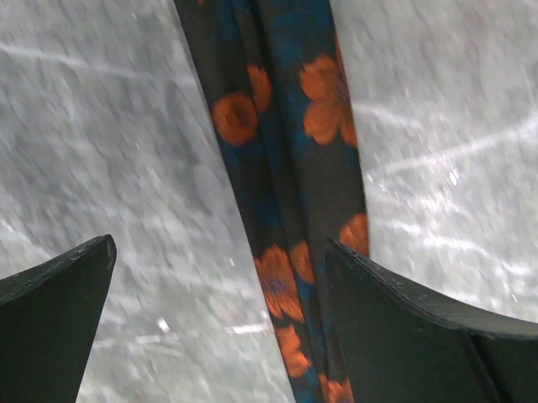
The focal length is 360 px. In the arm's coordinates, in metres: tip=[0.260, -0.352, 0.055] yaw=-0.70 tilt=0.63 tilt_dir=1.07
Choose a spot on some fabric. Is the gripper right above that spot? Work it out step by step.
Fabric: at (264, 49)
Spot straight below the gripper: (233, 215)
Error right in the picture ≈ 0.015 m
Error up in the picture ≈ 0.079 m
Picture right, in the arm's axes = (cos(yaw), sin(yaw)) = (cos(-0.70), sin(-0.70)) = (0.765, -0.644)
Picture up, in the arm's axes = (-sin(yaw), cos(yaw)) = (0.644, 0.765)
Move = error right × picture right + error up × picture up = 0.015 × (0.765, -0.644) + 0.079 × (0.644, 0.765) = (0.062, 0.051) m
Target = tip + move = (0.260, -0.352) + (0.062, 0.051) = (0.322, -0.301) m
Distance to move = √(0.062² + 0.051²) = 0.080 m
Lined up (within 0.02 m)? 0.080 ≥ 0.02, so no
